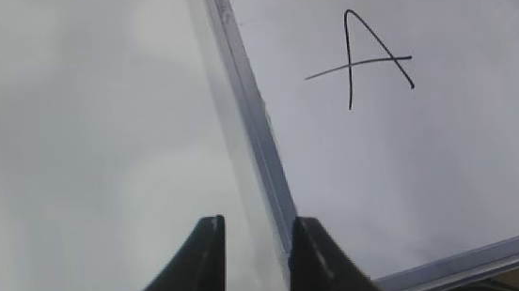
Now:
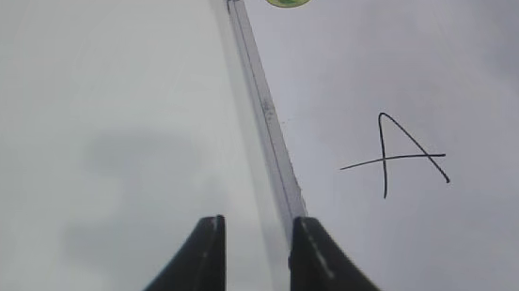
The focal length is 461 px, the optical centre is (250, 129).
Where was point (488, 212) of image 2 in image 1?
[449, 118]
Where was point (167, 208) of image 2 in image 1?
[126, 132]
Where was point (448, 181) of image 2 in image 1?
[412, 87]
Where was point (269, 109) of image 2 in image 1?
[225, 8]
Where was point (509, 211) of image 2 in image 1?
[468, 116]
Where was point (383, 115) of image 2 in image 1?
[349, 13]
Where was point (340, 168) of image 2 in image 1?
[305, 78]
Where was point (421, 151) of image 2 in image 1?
[387, 54]
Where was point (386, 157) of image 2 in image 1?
[352, 62]
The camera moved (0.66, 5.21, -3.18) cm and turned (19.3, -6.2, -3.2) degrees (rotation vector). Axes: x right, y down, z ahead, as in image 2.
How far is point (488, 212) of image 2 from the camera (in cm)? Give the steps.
In image 1: (449, 118)
Lens distortion: small
Corrected for the turn = (449, 118) rotated by (-19.3, 6.2, 3.2) degrees = (521, 297)
Parallax in y = 297 - 212 = 85 px
Pixels from centre = 297 - 129 = 168 px
Depth = (focal length · move down - pixels from centre · move ahead) / parallax = (461 · 5.21 - 168 · (-3.18)) / 85 = (2401.81 - (-534.24)) / 85 = 2936.05 / 85 = 34.5 cm
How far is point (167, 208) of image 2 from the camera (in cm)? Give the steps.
In image 1: (126, 132)
Lens distortion: small
Corrected for the turn = (126, 132) rotated by (-19.3, 6.2, 3.2) degrees = (169, 286)
Parallax in y = 286 - 208 = 78 px
Pixels from centre = 286 - 129 = 157 px
Depth = (focal length · move down - pixels from centre · move ahead) / parallax = (461 · 5.21 - 157 · (-3.18)) / 78 = (2401.81 - (-499.26)) / 78 = 2901.07 / 78 = 37.2 cm
